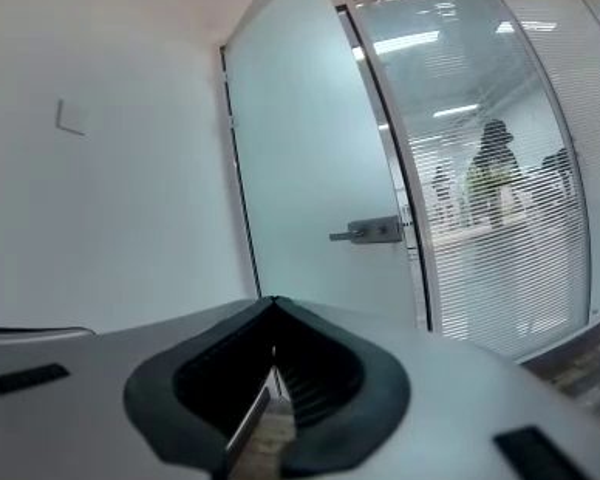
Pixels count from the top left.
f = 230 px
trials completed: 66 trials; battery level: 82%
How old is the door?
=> Can't tell from the photo.
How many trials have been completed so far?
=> 66 trials have been completed.
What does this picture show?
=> A dark gripper points toward a pale frosted door with a metal handle, next to a glass partition with people visible behind it.
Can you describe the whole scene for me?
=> A gripper with dark jaws is at the bottom of the view, facing a pale door set beside a plain white wall. To the right is a glass partition with striped blinds, and through it a person in a dark hat can be seen in a brightly lit room. Long ceiling lights shine beyond the glass.
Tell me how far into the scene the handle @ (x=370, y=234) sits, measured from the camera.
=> 28.2 inches.
